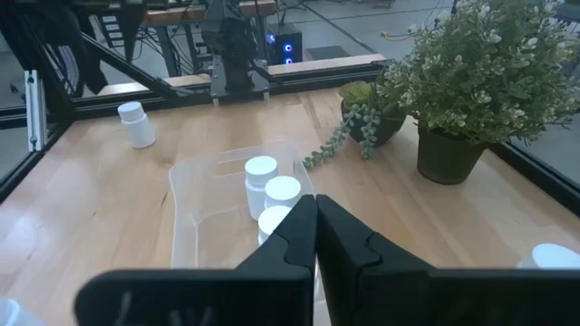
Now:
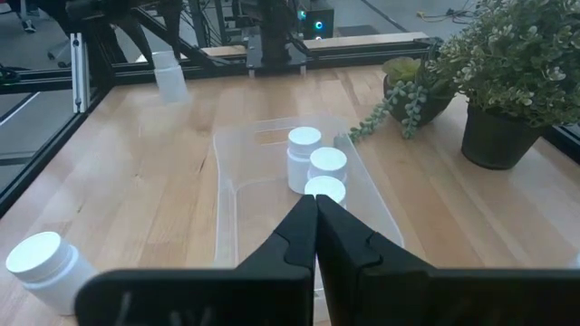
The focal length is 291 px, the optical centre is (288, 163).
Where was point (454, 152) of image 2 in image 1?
[411, 170]
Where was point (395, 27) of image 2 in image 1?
[362, 47]
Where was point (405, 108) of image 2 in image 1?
[361, 130]
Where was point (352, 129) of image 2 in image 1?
[313, 153]
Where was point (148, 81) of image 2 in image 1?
[111, 115]
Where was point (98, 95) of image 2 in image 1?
[56, 131]
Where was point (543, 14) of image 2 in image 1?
[467, 44]
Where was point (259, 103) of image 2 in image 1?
[223, 131]
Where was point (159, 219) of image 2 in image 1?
[117, 259]
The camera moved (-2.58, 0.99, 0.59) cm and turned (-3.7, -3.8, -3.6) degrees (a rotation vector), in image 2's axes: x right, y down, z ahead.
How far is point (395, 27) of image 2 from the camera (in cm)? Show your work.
Same point in image 1: (362, 47)
Lens distortion: small
Without the rotation = (362, 47) rotated by (3.7, 3.8, 3.6) degrees = (394, 28)
Parallax in x = 394 - 395 = -1 px, too small to triangulate
Depth by eye ≈ 303.7 cm
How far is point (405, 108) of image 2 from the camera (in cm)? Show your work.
Same point in image 1: (361, 130)
Lens distortion: small
Without the rotation = (361, 130) rotated by (3.7, 3.8, 3.6) degrees = (385, 115)
Parallax in x = 385 - 405 = -20 px
Pixels from centre = 385 - 288 = 97 px
Depth = (focal length × move right - pixels from centre × move ahead) / parallax = (291 × (-2.58) - 97 × 0.59) / (-20) = (-750.78 - 57.23) / (-20) = -808.01 / (-20) = 40.4 cm
